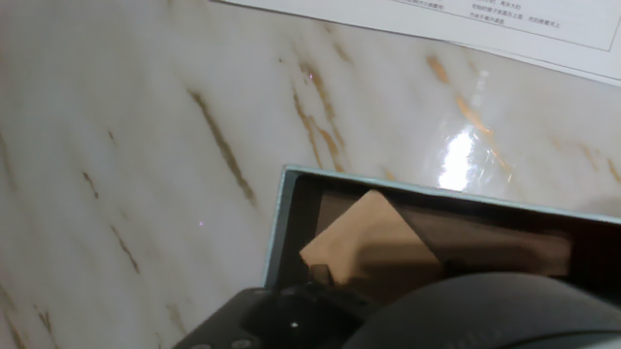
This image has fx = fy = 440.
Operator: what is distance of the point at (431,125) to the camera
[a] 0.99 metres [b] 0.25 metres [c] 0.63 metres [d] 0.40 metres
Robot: [b] 0.25 metres
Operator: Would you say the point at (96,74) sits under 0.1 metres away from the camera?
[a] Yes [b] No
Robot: [b] No
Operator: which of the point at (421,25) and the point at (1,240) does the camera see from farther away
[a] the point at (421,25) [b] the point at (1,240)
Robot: [b] the point at (1,240)
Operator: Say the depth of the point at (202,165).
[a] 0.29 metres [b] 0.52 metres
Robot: [a] 0.29 metres
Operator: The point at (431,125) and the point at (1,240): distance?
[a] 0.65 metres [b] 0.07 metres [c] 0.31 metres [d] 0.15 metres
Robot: [c] 0.31 metres
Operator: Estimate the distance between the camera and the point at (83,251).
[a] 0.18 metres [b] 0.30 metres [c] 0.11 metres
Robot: [b] 0.30 metres
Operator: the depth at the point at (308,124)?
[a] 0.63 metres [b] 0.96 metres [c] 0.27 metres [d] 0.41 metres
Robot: [c] 0.27 metres
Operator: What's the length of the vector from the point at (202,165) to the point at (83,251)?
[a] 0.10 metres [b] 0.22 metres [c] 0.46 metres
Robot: [a] 0.10 metres
